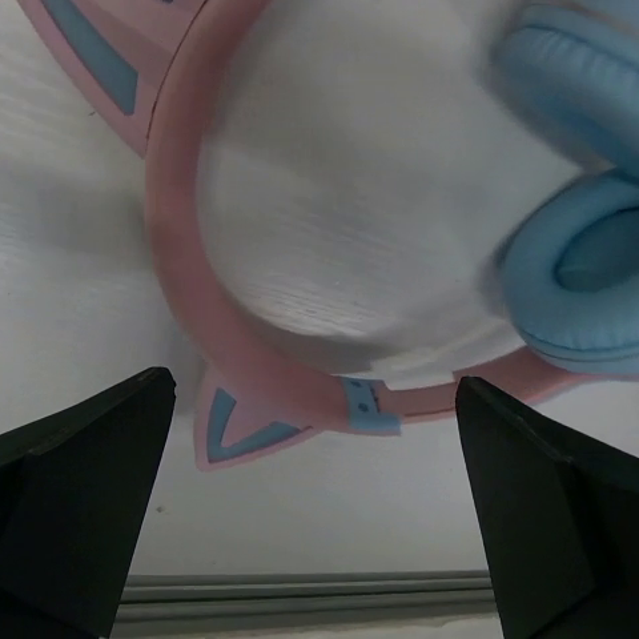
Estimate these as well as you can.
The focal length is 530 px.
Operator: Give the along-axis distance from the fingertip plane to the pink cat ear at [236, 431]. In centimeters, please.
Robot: 1 centimeter
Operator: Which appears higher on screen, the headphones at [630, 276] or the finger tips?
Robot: the headphones at [630, 276]
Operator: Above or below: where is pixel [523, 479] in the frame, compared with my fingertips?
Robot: below
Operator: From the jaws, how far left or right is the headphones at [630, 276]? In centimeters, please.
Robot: 11 centimeters to the right
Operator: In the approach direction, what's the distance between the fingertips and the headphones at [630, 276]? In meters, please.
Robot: 0.04 meters
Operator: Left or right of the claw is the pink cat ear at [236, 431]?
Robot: left
